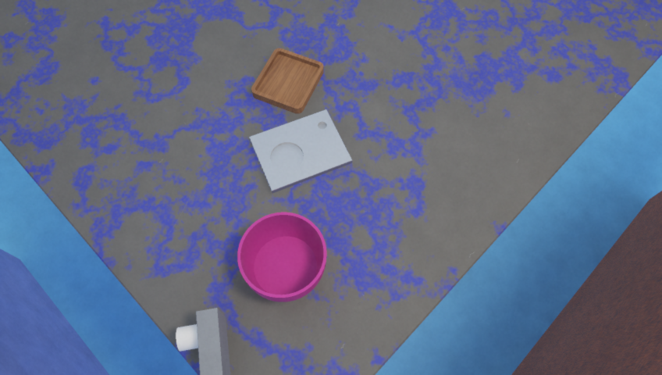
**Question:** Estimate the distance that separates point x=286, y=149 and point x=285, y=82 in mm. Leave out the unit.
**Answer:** 111

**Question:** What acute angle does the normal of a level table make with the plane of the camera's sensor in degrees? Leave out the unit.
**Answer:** 65

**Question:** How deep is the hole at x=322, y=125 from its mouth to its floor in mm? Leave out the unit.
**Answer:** 6

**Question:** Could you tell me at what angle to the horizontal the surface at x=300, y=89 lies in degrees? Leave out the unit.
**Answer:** 0

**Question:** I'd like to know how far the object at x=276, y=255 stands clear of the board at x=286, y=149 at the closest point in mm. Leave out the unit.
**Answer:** 55

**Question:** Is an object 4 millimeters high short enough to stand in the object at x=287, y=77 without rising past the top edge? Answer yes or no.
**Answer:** yes

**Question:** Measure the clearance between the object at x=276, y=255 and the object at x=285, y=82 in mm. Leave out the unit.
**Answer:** 175

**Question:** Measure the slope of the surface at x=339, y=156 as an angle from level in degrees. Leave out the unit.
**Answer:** 0

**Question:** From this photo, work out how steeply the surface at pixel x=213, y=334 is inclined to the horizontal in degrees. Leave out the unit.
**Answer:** 0

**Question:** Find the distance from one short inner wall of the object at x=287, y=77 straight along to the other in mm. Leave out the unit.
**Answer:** 78

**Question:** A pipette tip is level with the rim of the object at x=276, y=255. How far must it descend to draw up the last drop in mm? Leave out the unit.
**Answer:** 50

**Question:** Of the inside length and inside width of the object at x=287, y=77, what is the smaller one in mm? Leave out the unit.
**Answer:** 69

